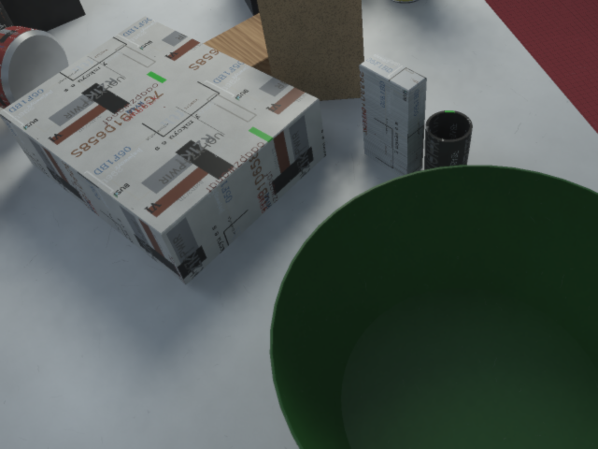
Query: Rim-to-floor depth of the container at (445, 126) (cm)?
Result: 5.7 cm.
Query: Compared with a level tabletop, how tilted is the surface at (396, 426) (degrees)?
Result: 0°.
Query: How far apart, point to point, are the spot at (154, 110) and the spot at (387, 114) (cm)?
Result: 19.4 cm.
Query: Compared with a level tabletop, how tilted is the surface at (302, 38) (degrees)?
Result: 90°.
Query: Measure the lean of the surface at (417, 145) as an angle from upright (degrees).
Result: 0°.
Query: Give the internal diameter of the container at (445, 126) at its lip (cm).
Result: 3.1 cm.
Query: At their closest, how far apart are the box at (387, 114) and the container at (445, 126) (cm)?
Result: 0.3 cm.
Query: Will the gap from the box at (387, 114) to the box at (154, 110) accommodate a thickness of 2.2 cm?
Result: Yes.
